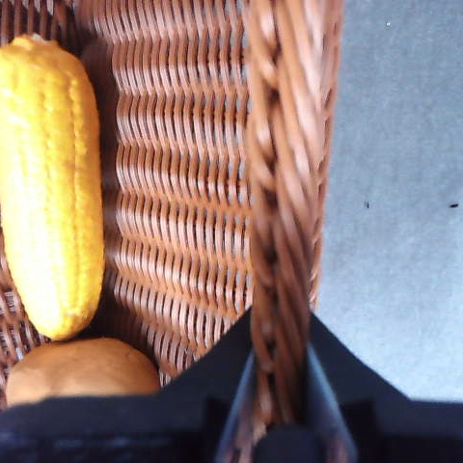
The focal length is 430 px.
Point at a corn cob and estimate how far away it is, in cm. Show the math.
Position in the image: (45, 184)
Opposite edges: (30, 36), (73, 336)
Apparent size = sqrt((73 - 30)^2 + (336 - 36)^2) = 303 px
Real size: about 13.5 cm
Depth = focal length * real size / apparent size = 430 * 13.5 / 303 = 19.2 cm
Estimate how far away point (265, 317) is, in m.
0.099
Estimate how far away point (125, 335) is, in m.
0.218
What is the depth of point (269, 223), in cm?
9.6
